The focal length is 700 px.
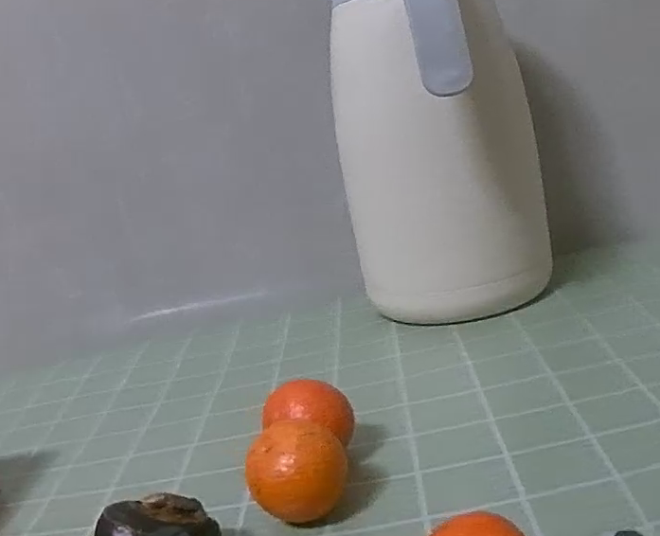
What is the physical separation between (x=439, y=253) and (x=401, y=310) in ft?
0.167

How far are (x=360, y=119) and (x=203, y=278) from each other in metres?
0.229

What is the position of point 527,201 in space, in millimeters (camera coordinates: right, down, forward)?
(128, -46, 450)

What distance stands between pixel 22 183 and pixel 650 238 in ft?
1.801

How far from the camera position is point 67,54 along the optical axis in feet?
1.866

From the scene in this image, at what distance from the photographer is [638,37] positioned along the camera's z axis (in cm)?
53.2

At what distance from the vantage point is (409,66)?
41.3 cm

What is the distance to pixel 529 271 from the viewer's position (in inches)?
17.90

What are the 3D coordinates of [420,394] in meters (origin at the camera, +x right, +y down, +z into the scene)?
(0.047, 0.066, 0.362)

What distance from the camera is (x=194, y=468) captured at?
34.0 cm

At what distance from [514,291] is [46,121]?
1.379ft

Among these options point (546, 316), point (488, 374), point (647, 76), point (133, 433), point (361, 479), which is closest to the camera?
point (361, 479)

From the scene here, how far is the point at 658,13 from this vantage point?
1.725ft

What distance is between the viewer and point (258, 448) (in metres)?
0.268

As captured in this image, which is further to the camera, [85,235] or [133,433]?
[85,235]

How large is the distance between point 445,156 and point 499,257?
0.074 meters

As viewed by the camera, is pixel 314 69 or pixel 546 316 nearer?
pixel 546 316

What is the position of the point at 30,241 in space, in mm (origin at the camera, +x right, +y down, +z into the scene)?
(-273, -31, 606)

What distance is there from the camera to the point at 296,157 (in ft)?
1.888

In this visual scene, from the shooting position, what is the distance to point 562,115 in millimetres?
551

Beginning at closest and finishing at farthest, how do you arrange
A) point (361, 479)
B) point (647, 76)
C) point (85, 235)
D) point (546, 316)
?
point (361, 479) → point (546, 316) → point (647, 76) → point (85, 235)

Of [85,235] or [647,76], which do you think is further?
[85,235]

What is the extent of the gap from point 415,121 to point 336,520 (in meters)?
0.248
